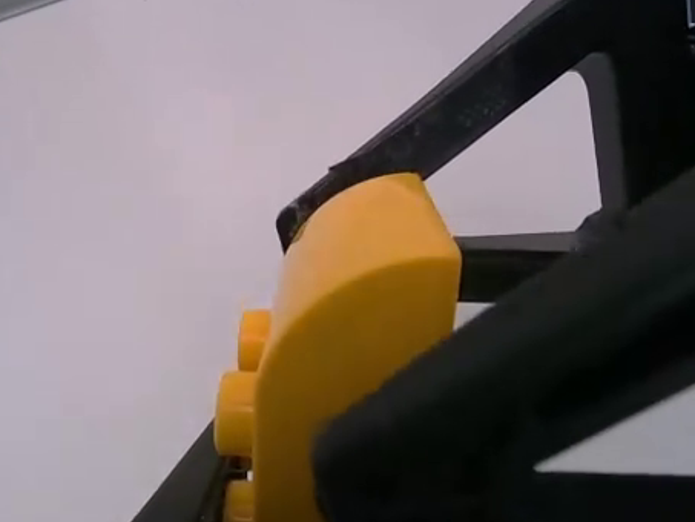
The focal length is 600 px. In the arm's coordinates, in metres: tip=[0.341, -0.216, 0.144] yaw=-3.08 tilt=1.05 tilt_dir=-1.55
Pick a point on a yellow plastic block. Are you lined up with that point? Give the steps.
Yellow plastic block: at (352, 313)
Spot straight below the gripper: (321, 442)
Error right in the picture ≈ 0.000 m
Error up in the picture ≈ 0.002 m
Picture right, in the arm's axes = (cos(yaw), sin(yaw)) = (cos(-3.08), sin(-3.08)) = (-0.998, -0.062)
Picture up, in the arm's axes = (-sin(yaw), cos(yaw)) = (0.062, -0.998)
Move = error right * picture right + error up * picture up = 0.000 * (-0.998, -0.062) + 0.002 * (0.062, -0.998) = (0.000, -0.002) m
Goal = tip + move = (0.341, -0.216) + (0.000, -0.002) = (0.341, -0.218) m
Length of the move = sqrt(0.000^2 + (-0.002)^2) = 0.002 m
Lined up (within 0.02 m)? 0.002 < 0.02, so yes
